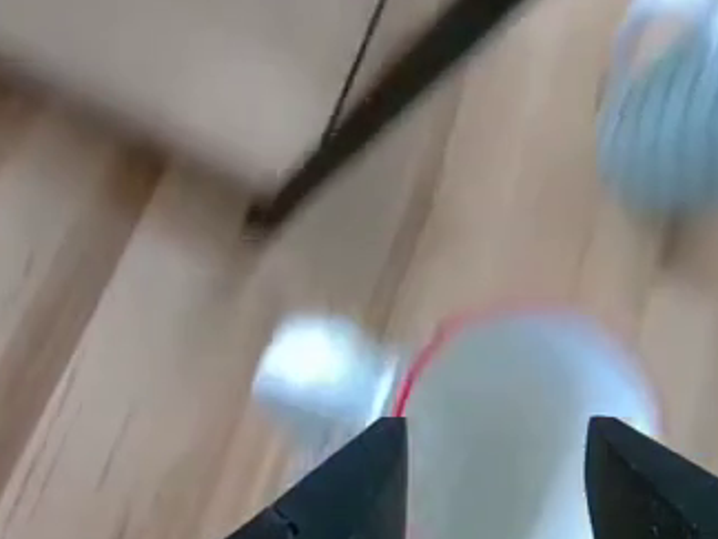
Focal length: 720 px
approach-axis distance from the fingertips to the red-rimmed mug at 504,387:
7.7 centimeters
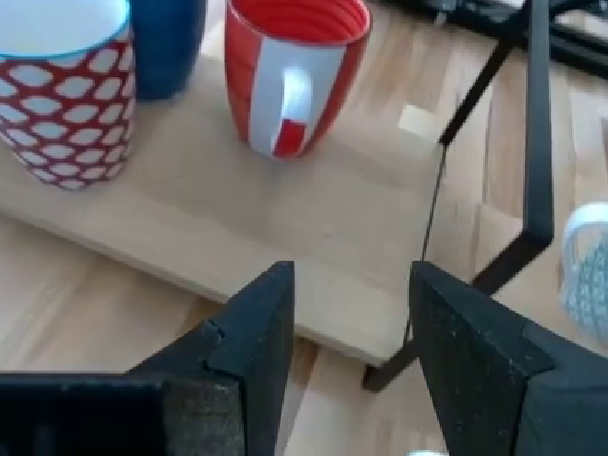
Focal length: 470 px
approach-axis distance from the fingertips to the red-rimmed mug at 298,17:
24.3 centimeters
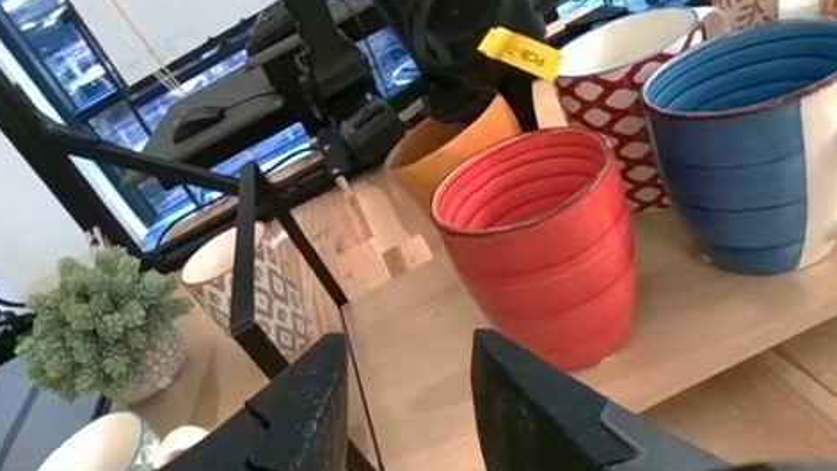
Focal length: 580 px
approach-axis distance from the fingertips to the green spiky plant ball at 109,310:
35.4 centimeters
